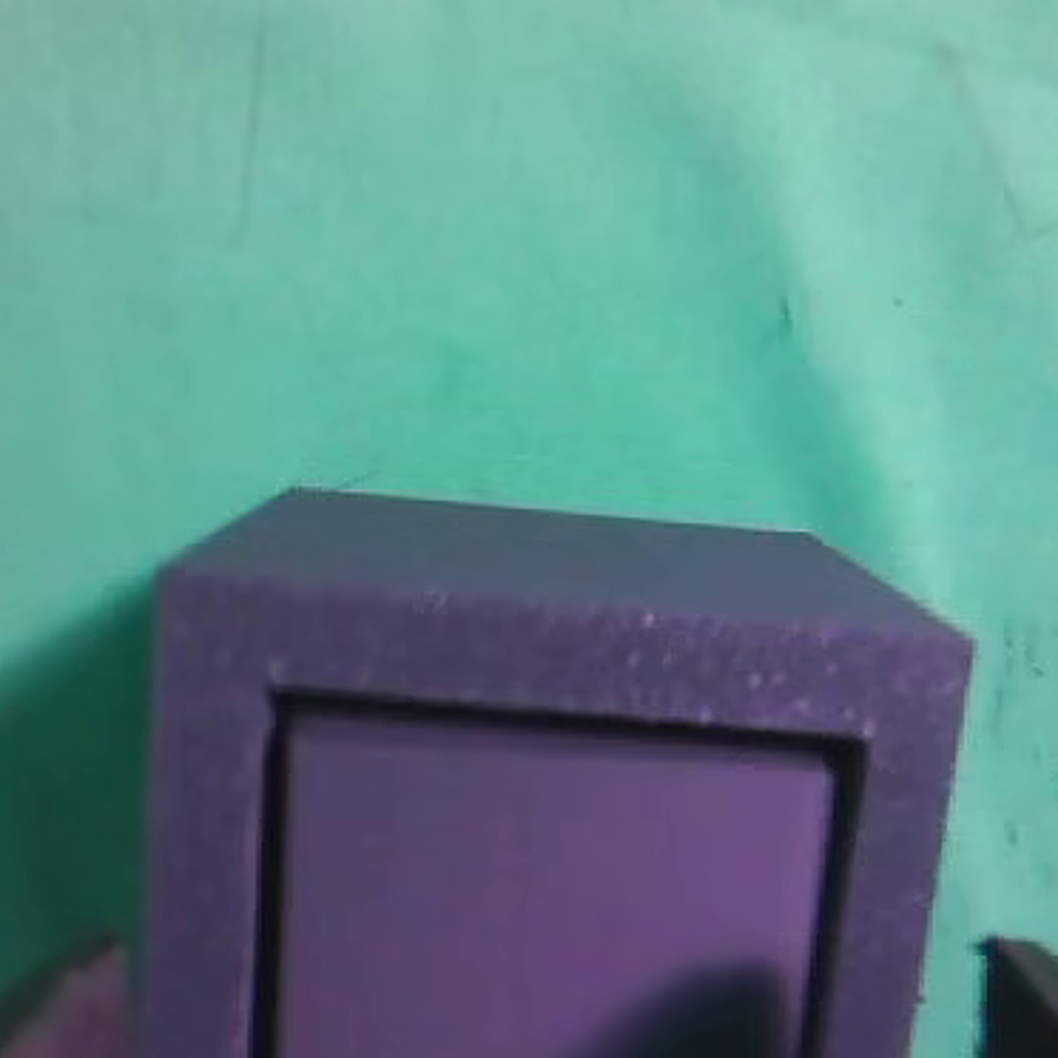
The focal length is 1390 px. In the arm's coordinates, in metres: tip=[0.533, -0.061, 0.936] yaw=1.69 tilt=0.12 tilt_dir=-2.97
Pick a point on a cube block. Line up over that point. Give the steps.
Cube block: at (519, 854)
Going straight down, the gripper lands at: (539, 813)
Offset right in the picture ≈ -0.002 m
Offset up in the picture ≈ -0.005 m
Picture right, in the arm's axes = (cos(yaw), sin(yaw)) = (cos(1.69), sin(1.69)) = (-0.119, 0.993)
Picture up, in the arm's axes = (-sin(yaw), cos(yaw)) = (-0.993, -0.119)
Move = offset right · picture right + offset up · picture up = -0.002 · (-0.119, 0.993) + (-0.005) · (-0.993, -0.119) = (0.005, -0.001) m
Goal = tip + move = (0.533, -0.061) + (0.005, -0.001) = (0.538, -0.062) m
Distance to move = √(0.005² + (-0.001)²) = 0.005 m
Lined up already (within 0.02 m)? 0.005 < 0.02, so yes
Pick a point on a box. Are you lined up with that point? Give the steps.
Box: at (550, 968)
Going straight down, the gripper lands at: (539, 813)
Offset right in the picture ≈ 0.001 m
Offset up in the picture ≈ -0.017 m
Picture right, in the arm's axes = (cos(yaw), sin(yaw)) = (cos(1.69), sin(1.69)) = (-0.119, 0.993)
Picture up, in the arm's axes = (-sin(yaw), cos(yaw)) = (-0.993, -0.119)
Move = offset right · picture right + offset up · picture up = 0.001 · (-0.119, 0.993) + (-0.017) · (-0.993, -0.119) = (0.017, 0.003) m
Goal = tip + move = (0.533, -0.061) + (0.017, 0.003) = (0.550, -0.058) m
Distance to move = √(0.017² + 0.003²) = 0.017 m
Lined up (within 0.02 m)? 0.017 < 0.02, so yes
